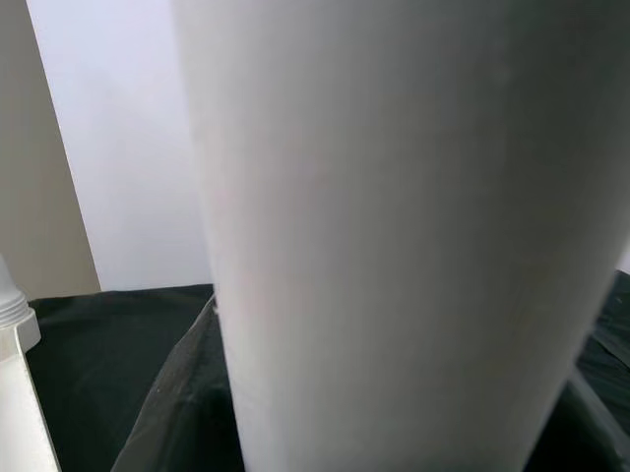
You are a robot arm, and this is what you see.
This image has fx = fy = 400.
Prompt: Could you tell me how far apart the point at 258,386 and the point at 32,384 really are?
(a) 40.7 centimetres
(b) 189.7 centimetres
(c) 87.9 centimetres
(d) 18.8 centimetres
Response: a

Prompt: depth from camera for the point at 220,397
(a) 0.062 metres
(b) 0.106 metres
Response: a

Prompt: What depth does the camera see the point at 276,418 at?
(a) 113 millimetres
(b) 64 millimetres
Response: b

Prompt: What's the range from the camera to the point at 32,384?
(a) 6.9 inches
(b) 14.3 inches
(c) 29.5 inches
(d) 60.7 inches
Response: b

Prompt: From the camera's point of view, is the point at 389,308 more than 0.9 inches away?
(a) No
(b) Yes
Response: b

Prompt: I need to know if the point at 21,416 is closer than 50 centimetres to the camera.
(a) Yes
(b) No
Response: a

